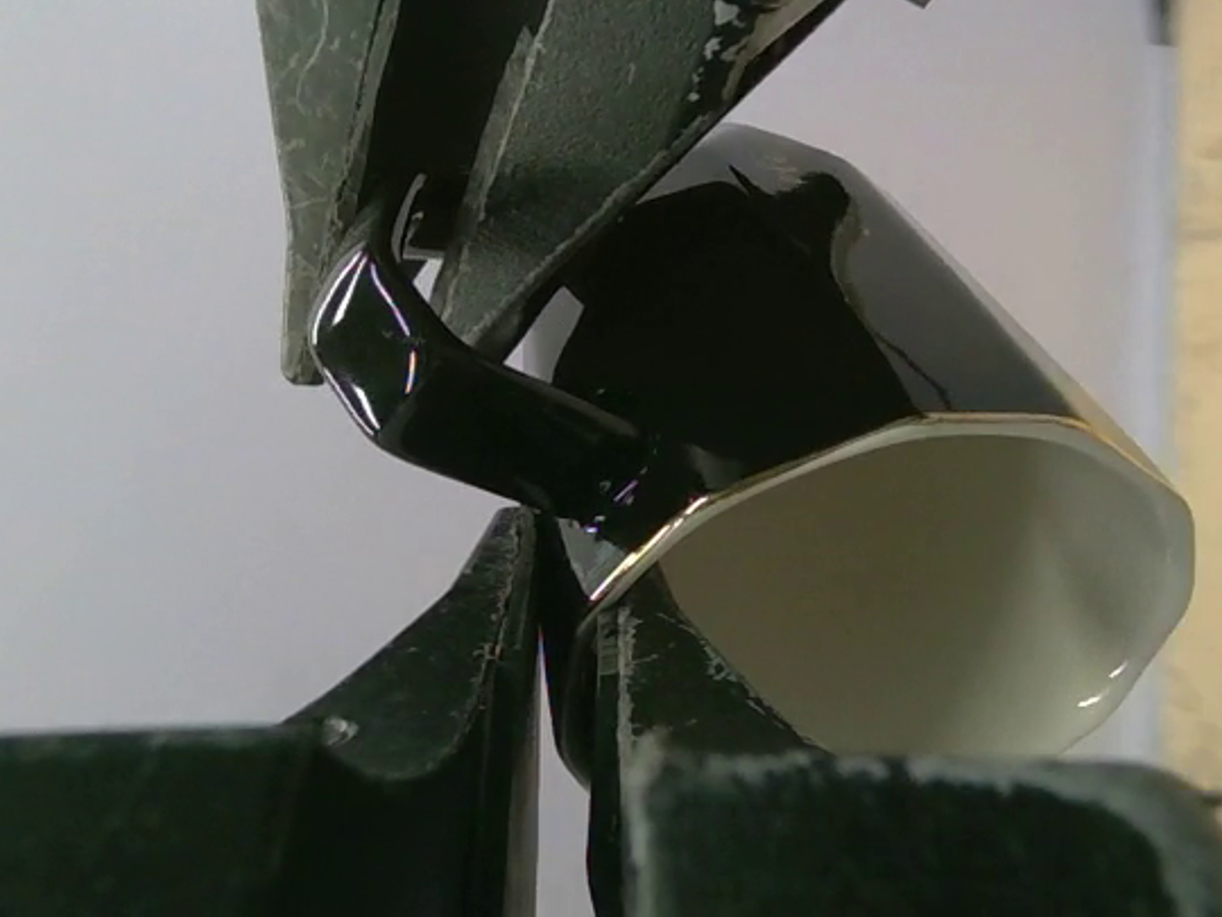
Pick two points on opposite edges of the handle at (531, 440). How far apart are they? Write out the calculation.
Real span ≈ 5.0 cm
Edges: (333, 269), (643, 537)
Span in pixels = √((643 - 333)² + (537 - 269)²) = 410 px
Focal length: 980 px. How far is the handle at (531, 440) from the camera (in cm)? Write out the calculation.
Distance from the camera = focal length × real span / span in pixels = 980 × 5.0 / 410 = 12.0 cm
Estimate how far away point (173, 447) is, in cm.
57.9
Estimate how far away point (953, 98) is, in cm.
74.1
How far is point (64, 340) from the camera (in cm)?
58.2
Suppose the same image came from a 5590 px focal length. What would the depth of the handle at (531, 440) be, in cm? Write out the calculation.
Distance from the camera = focal length × real span / span in pixels = 5590 × 5.0 / 410 = 68.2 cm
